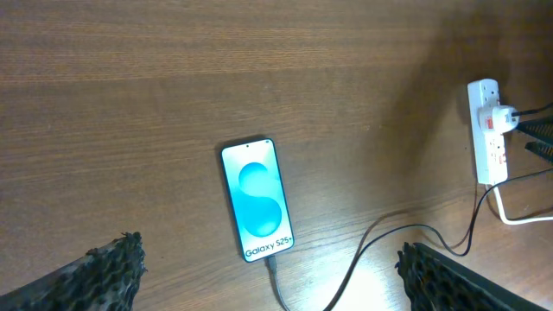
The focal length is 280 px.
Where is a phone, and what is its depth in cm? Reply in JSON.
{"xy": [251, 162], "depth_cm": 37.6}
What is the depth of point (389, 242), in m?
0.474
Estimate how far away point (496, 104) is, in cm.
54.7
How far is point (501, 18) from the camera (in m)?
0.610
